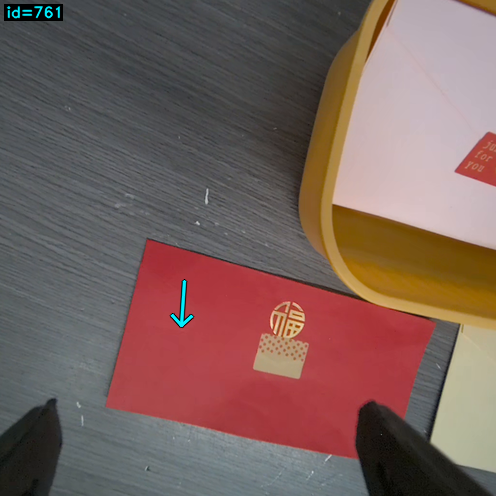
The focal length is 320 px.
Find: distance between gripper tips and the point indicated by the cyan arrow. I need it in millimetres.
127 mm

